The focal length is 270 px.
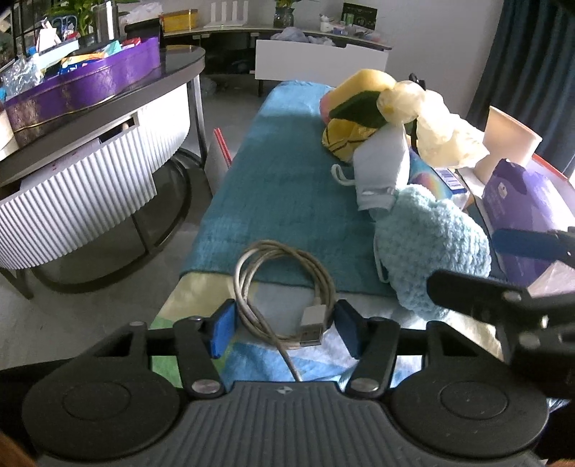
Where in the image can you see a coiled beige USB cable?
(284, 284)

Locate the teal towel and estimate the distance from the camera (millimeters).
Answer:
(280, 180), 246 millimeters

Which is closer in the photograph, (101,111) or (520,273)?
(520,273)

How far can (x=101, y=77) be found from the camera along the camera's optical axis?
0.23 meters

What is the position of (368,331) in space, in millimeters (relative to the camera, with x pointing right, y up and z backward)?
(32, -33, -101)

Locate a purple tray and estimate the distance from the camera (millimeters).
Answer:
(83, 90), 218 millimeters

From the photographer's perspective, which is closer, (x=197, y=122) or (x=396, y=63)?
(x=197, y=122)

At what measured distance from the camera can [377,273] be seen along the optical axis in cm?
18.0

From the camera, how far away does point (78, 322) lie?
1.681ft

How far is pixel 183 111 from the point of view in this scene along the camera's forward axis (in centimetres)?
54.6

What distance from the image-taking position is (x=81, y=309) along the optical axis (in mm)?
533

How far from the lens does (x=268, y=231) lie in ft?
0.67

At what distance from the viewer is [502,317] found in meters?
0.07

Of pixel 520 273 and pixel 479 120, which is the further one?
pixel 479 120

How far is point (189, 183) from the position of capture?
0.78 m

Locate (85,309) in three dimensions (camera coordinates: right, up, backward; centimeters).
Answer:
(-52.3, -15.3, -53.5)

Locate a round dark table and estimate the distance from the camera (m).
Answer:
(90,119), 0.249 m

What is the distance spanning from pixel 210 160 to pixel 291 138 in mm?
488

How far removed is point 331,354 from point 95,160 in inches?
14.97

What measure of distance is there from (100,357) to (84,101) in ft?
1.14

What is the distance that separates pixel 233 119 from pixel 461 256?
3.964 ft
